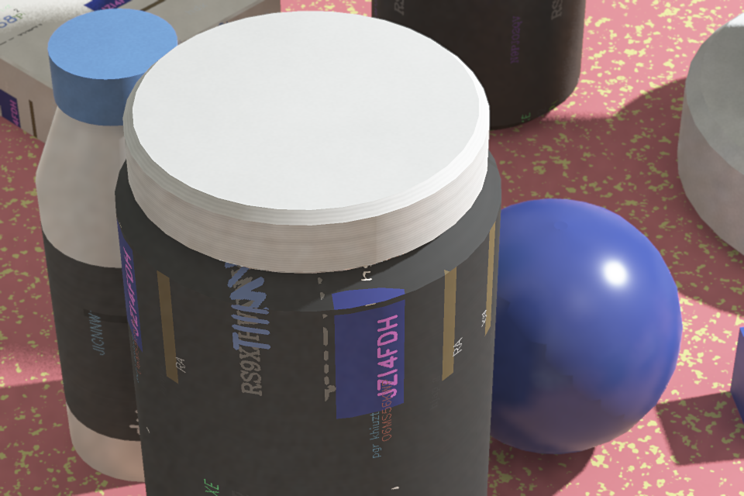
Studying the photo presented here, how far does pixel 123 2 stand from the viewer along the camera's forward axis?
652mm

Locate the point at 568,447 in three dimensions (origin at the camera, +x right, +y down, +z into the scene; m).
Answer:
(0.050, 0.051, 0.502)

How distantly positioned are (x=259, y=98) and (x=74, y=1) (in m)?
0.284

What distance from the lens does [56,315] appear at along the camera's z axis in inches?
19.56

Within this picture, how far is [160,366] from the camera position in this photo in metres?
0.393

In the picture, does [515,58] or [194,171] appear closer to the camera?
[194,171]

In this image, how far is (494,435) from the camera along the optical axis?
0.506 meters

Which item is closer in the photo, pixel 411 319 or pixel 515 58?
pixel 411 319

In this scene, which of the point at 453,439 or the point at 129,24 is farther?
the point at 129,24

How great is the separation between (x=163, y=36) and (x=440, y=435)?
123 millimetres

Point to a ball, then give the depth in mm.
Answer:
[578, 327], 481 mm

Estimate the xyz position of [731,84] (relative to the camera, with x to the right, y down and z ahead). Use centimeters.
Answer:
(10.9, -5.0, 59.8)

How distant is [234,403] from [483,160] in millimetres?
68

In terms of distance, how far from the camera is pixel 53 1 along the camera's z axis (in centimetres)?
65.3

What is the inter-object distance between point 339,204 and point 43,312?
0.232 metres

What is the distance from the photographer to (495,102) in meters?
0.626

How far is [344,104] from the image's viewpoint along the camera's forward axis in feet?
1.256

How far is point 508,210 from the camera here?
1.664 feet
